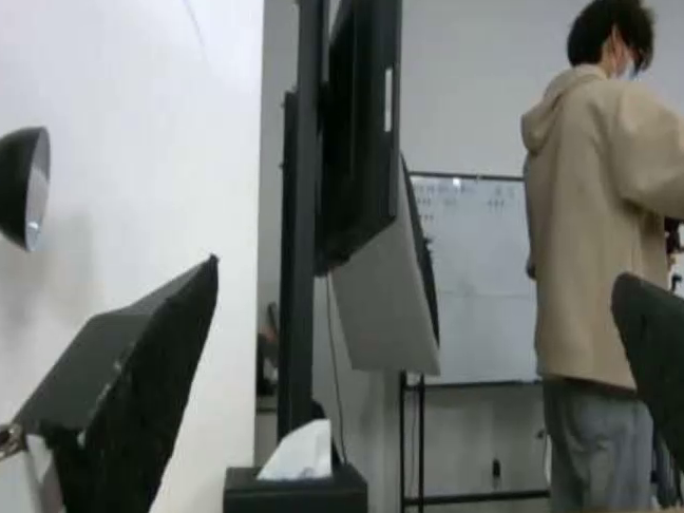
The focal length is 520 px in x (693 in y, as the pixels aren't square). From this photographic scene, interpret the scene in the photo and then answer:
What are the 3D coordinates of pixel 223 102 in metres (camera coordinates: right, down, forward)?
(-0.195, -0.192, 0.880)

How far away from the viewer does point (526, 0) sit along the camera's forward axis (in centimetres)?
341.1

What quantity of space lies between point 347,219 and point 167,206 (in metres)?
0.320

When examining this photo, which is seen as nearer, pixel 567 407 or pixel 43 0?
pixel 43 0

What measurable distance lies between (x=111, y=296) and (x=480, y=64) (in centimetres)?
297.1

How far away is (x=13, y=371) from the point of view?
79.7 cm

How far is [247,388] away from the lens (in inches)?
33.12

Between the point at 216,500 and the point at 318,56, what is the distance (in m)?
0.642

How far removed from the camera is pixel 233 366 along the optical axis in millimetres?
841

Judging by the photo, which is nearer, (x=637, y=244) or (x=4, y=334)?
(x=4, y=334)

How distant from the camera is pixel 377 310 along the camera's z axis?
2.034m

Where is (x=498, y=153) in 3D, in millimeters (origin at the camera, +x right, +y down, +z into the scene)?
(1015, -497, 3266)

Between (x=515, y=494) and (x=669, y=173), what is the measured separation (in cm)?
208.4

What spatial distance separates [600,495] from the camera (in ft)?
4.350

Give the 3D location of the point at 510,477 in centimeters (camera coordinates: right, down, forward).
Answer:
(109.9, 107.6, 321.3)

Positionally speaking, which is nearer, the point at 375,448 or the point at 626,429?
the point at 626,429

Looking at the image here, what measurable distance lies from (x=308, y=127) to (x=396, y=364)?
3.950 feet

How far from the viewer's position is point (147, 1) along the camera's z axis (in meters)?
0.879

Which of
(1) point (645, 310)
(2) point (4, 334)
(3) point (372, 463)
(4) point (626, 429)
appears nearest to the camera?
(1) point (645, 310)

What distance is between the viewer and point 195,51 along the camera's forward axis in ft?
2.896

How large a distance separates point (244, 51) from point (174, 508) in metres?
0.573

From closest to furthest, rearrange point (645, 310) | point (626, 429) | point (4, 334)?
point (645, 310)
point (4, 334)
point (626, 429)

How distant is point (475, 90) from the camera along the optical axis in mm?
3302
